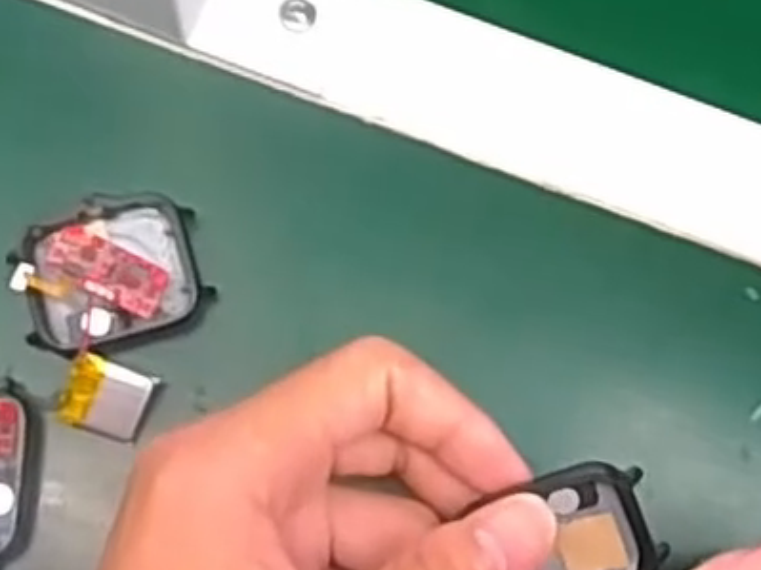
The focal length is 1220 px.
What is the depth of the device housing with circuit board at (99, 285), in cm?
31.8
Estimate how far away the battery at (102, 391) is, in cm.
31.2
